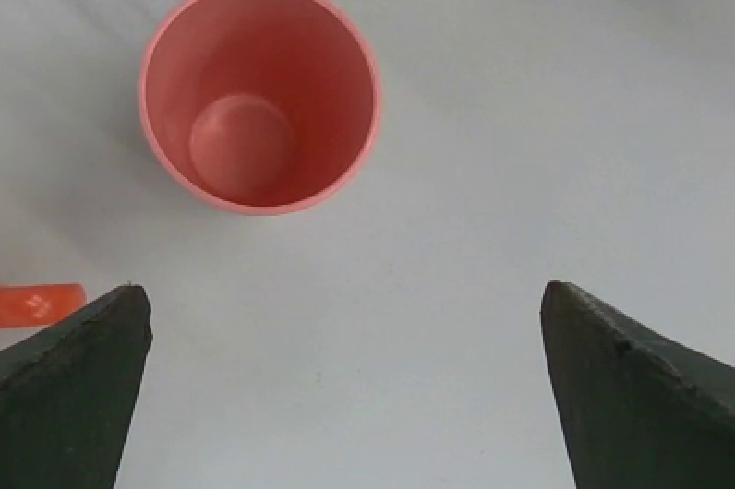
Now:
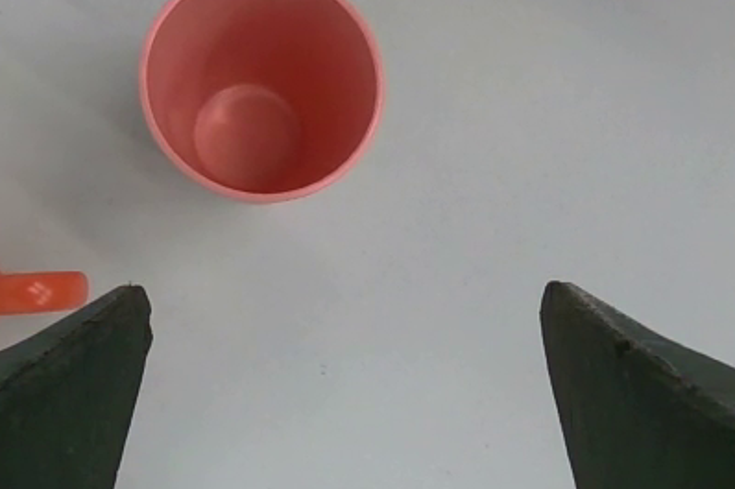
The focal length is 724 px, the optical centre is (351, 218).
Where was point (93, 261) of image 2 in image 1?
[89, 271]
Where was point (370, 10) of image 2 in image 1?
[364, 20]
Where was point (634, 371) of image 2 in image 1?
on the gripper
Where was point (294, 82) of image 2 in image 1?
[290, 92]
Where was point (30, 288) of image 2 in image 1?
[28, 301]
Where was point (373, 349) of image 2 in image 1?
[369, 358]
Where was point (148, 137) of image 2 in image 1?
[144, 147]
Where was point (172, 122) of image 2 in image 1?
[170, 134]
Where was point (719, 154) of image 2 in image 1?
[708, 162]
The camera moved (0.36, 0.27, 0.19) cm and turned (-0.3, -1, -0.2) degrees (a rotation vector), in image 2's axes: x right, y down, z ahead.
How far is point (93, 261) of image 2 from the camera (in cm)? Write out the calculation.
Same point in image 1: (89, 271)
Lens distortion: small
With the camera's turn undone = (89, 271) rotated by (0.3, 1, 0.2) degrees = (103, 266)
Shift in x = 103 - 93 = 10 px
Pixels from centre = 103 - 351 = -248 px
Depth = (focal length · move right - pixels from centre · move ahead) / shift = (724 · 0.36 - (-248) · 0.19) / 10 = (260.64 - (-47.12)) / 10 = 307.76 / 10 = 30.8 cm
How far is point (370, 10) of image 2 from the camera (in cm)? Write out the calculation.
Same point in image 1: (364, 20)
Lens distortion: small
With the camera's turn undone = (364, 20) rotated by (0.3, 1, 0.2) degrees = (377, 16)
Shift in x = 377 - 370 = 7 px, too small to triangulate
Estimated depth ≈ 34.9 cm
